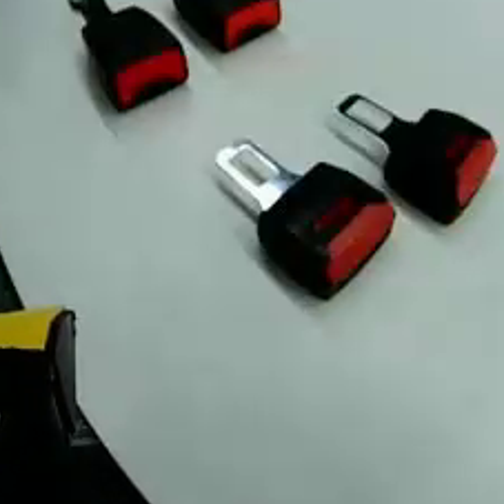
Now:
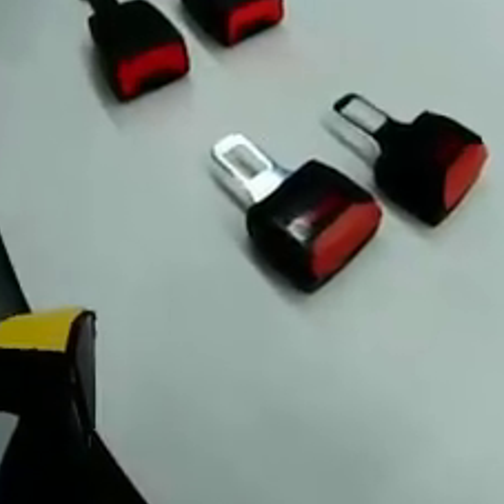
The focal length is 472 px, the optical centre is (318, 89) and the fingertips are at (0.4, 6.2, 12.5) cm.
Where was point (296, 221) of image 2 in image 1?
[309, 226]
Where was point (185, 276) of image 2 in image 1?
[193, 286]
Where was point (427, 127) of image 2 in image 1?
[434, 124]
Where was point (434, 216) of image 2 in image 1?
[447, 215]
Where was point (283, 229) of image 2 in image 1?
[296, 235]
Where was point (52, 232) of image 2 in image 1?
[53, 247]
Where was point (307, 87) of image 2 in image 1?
[308, 89]
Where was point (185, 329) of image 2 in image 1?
[197, 340]
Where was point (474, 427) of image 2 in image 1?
[494, 425]
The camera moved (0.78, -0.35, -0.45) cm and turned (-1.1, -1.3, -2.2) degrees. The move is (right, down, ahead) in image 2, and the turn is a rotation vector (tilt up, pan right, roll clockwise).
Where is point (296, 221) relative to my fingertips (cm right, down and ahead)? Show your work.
Same point in image 1: (309, 226)
Lens distortion: small
Without the rotation = (309, 226) rotated by (1.1, 1.3, 2.2) degrees = (315, 216)
Shift in x = 315 - 296 = 19 px
Pixels from centre = 315 - 318 = -3 px
Depth = (focal length * move right - pixels from centre * move ahead) / shift = (472 * 0.78 - (-3) * (-0.45)) / 19 = (368.16 - 1.35) / 19 = 366.81 / 19 = 19.3 cm
Right of the camera = (x - centre x) * depth / focal length = (296 - 318) * 19.3 / 472 = -0.9 cm
Down from the camera = (y - centre y) * depth / focal length = (221 - 89) * 19.3 / 472 = 5.4 cm
Offset = (right, down, depth) - fingertips = (-0.9, 5.4, 19.3) - (0.4, 6.2, 12.5) = (-1.3, -0.8, 6.8) cm
If I closed now, would that point be between the fingertips? no
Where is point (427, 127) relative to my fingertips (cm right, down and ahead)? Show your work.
Same point in image 1: (434, 124)
Lens distortion: small
Without the rotation = (434, 124) rotated by (1.1, 1.3, 2.2) degrees = (444, 120)
Shift in x = 444 - 427 = 17 px
Pixels from centre = 444 - 318 = 126 px
Depth = (focal length * move right - pixels from centre * move ahead) / shift = (472 * 0.78 - 126 * (-0.45)) / 17 = (368.16 - (-56.7)) / 17 = 424.86 / 17 = 25.0 cm
Right of the camera ≈ 5.9 cm
Down from the camera ≈ 2.1 cm
Offset = (right, down, depth) - fingertips = (5.9, 2.1, 25.0) - (0.4, 6.2, 12.5) = (5.5, -4.1, 12.5) cm
If I closed now, would that point be between the fingertips? no
